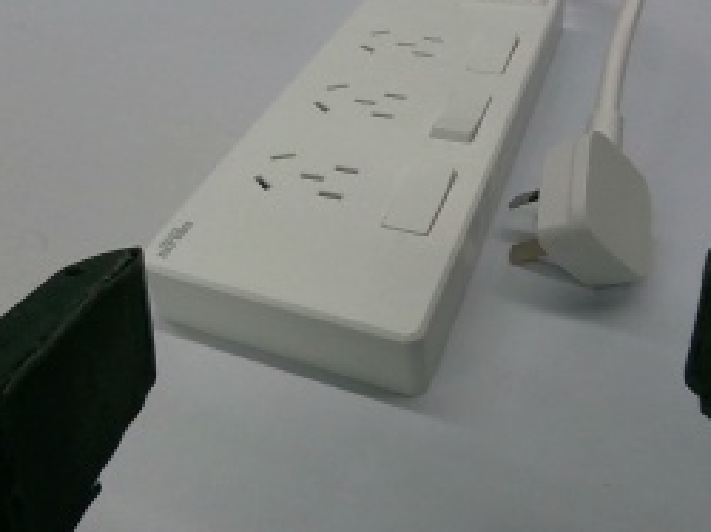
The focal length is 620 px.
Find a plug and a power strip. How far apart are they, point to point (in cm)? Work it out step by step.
Plug: at (592, 240), depth ≈ 16.0 cm
Power strip: at (311, 257), depth ≈ 16.9 cm
Offset in the image plane ≈ 7.4 cm
Depth offset = 16.9 - 16.0 = 0.9 cm
Distance = sqrt(offset in the image plane^2 + depth offset^2) = sqrt(7.4^2 + 0.9^2) = 7.5 cm
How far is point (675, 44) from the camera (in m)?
0.28
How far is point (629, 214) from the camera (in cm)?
17.3
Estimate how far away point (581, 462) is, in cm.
14.6
